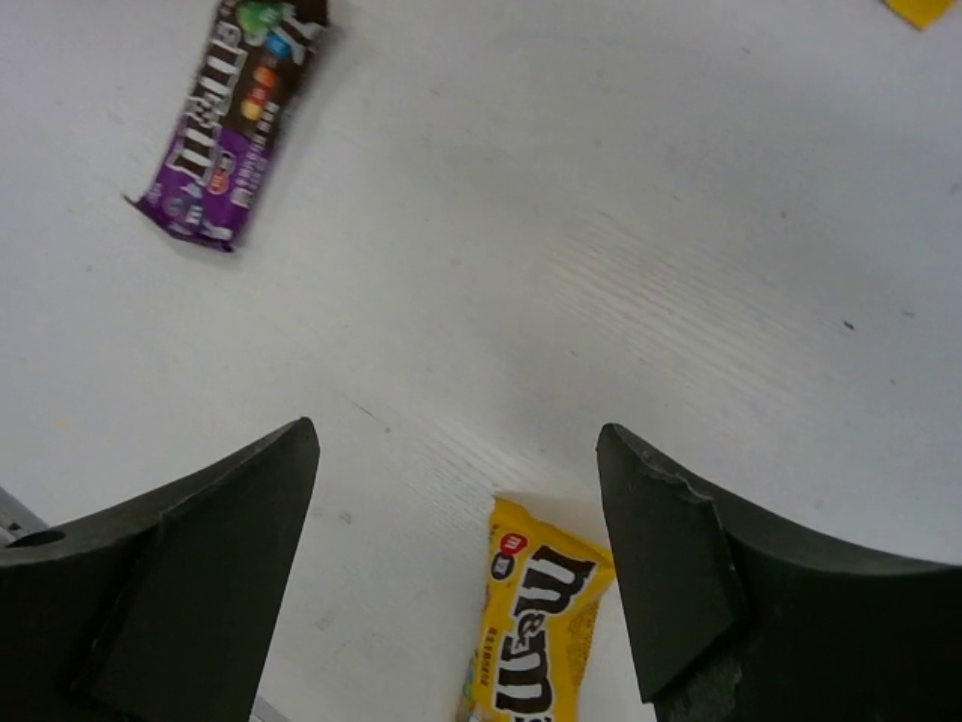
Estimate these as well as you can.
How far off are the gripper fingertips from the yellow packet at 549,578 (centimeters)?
Distance is 11.3 cm.

